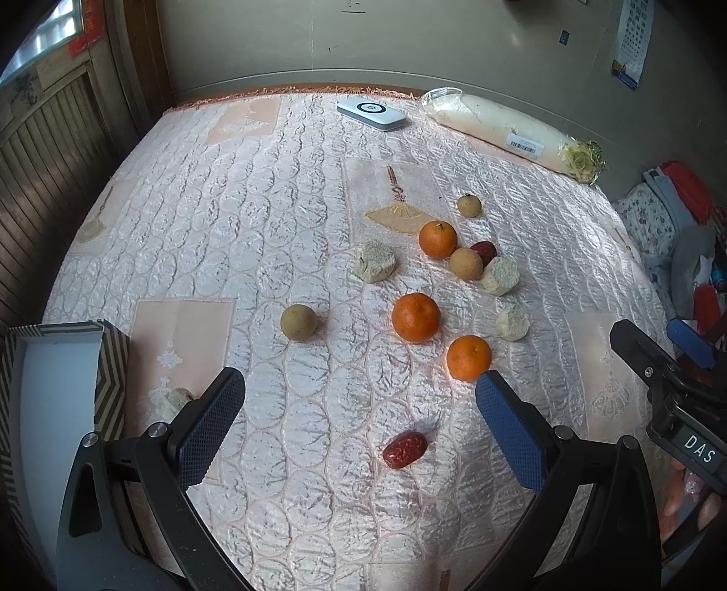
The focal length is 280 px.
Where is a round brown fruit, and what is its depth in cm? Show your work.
Position in the image: (298, 323)
Opposite edges: (280, 322), (316, 322)
Span in pixels = 316 - 280 = 36 px
Real span: about 2.4 cm
Depth = focal length * real span / span in pixels = 280 * 2.4 / 36 = 18.7 cm
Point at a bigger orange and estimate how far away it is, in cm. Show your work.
Position in the image: (415, 316)
Opposite edges: (415, 292), (415, 343)
Span in pixels = 343 - 292 = 51 px
Real span: about 3.5 cm
Depth = focal length * real span / span in pixels = 280 * 3.5 / 51 = 19.2 cm
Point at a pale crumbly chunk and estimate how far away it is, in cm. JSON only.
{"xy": [175, 402], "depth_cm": 13.8}
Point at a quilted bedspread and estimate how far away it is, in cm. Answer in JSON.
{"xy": [253, 218], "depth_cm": 24.1}
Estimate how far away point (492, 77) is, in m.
0.52
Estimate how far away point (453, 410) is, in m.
0.17
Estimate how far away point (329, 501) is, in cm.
14.0
